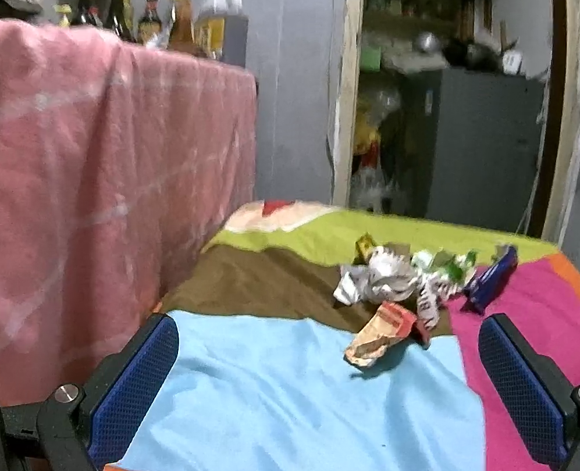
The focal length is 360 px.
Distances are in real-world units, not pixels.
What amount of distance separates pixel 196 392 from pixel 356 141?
1719 mm

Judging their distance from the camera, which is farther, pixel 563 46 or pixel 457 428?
pixel 563 46

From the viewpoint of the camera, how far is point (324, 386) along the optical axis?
233mm

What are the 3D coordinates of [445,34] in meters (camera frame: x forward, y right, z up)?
(1.773, 0.931, 1.230)

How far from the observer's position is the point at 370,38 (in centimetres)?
184.9

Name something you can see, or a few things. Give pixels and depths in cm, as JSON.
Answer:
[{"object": "blue packet", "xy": [491, 279], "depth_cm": 31.2}, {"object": "patchwork cloth", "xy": [287, 415], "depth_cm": 20.9}]

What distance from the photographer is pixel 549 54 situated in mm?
1042

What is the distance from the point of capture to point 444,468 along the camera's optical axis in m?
0.15

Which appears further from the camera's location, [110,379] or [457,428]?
[457,428]

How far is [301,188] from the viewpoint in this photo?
36.72 inches

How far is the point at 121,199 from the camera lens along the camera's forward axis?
0.899 ft

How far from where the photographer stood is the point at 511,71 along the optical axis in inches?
50.19

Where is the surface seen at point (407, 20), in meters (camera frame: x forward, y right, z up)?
(1.784, 0.686, 1.300)

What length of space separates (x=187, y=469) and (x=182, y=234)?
0.34 metres

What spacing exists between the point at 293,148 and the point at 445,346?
71.7 cm

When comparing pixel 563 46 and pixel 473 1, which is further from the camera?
pixel 473 1

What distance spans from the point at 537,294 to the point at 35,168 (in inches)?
18.18

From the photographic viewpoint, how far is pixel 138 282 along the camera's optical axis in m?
0.32
